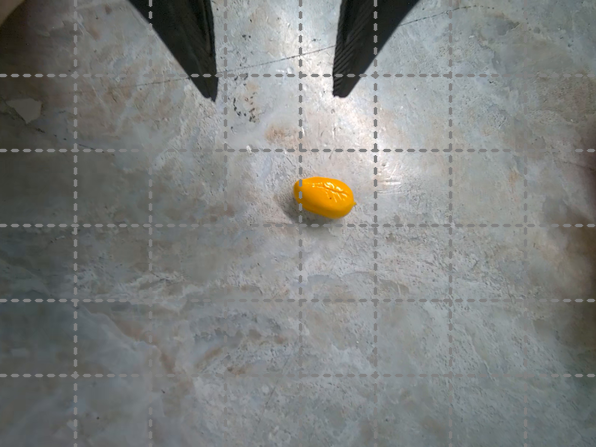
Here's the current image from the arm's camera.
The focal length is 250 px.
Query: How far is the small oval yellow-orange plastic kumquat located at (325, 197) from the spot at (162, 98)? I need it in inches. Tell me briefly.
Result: Best guess: 4.8 inches.
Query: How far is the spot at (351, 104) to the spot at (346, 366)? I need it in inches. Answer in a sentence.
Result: The distance is about 6.7 inches.
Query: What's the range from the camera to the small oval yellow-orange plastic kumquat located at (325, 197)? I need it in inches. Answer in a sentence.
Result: It's roughly 6.0 inches from the lens.
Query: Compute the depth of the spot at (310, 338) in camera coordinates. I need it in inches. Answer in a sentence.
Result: It's 6.7 inches away.
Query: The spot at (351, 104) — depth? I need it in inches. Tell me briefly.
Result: About 7.1 inches.
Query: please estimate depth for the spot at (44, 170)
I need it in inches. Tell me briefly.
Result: Maybe 5.8 inches.
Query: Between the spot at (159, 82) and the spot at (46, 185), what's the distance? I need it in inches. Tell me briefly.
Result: Straight line: 3.8 inches.
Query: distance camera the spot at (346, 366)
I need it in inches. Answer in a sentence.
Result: The depth is 6.9 inches.
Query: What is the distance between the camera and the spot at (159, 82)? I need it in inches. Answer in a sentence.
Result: I'd estimate 6.3 inches.
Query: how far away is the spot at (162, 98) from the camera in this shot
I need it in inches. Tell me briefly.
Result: Depth: 6.3 inches.
